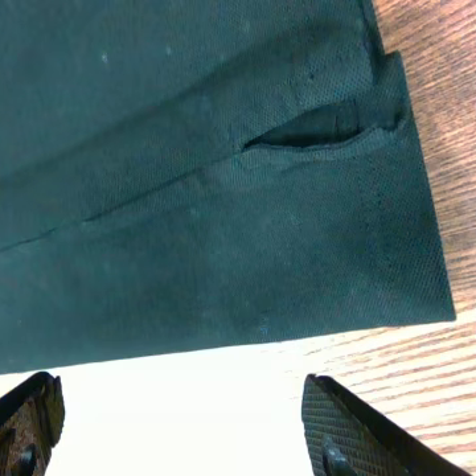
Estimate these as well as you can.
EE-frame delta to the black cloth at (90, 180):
Left: 4cm, up: 1cm and forward: 11cm.
